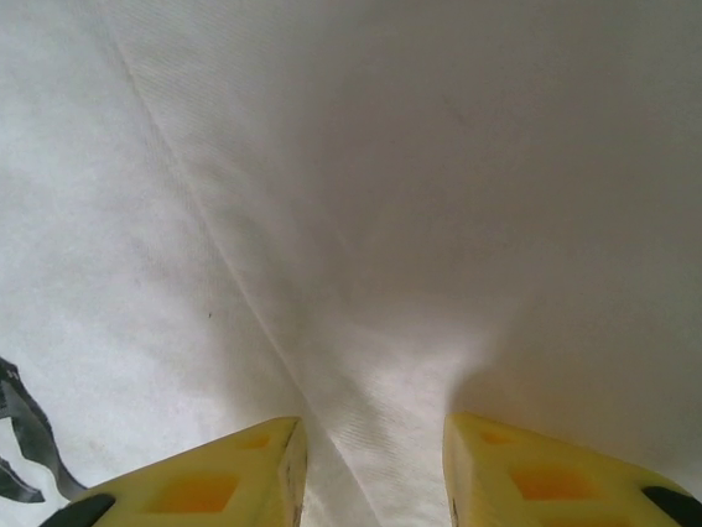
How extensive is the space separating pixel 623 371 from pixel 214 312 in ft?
0.266

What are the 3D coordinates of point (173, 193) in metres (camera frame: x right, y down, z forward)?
(-0.036, -0.014, 0.099)

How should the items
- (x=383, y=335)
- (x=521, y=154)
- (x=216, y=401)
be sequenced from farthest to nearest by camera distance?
(x=216, y=401) > (x=383, y=335) > (x=521, y=154)

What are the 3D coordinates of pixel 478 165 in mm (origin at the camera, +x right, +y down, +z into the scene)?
(20, -15, 74)

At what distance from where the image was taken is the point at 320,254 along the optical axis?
9.2 centimetres

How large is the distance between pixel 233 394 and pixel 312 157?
6.3 centimetres

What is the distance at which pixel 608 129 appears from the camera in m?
0.066

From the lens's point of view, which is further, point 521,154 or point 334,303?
point 334,303

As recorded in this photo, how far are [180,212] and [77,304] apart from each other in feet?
0.155

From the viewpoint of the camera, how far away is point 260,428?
85 millimetres

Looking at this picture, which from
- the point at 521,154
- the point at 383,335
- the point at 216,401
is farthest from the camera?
the point at 216,401

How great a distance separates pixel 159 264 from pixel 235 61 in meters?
0.049

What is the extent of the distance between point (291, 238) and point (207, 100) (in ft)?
0.095

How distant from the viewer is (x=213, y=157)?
0.092 metres

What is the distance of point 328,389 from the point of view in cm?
10.5

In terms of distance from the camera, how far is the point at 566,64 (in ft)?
0.211

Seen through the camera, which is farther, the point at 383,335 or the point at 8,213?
the point at 8,213

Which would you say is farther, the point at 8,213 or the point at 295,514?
the point at 8,213

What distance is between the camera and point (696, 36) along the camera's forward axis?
0.190ft

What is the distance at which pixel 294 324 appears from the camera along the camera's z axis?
3.97 inches

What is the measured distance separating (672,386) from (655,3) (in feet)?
0.190

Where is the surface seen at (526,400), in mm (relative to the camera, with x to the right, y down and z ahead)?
(32, 25, 88)

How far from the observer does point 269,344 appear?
10.6cm
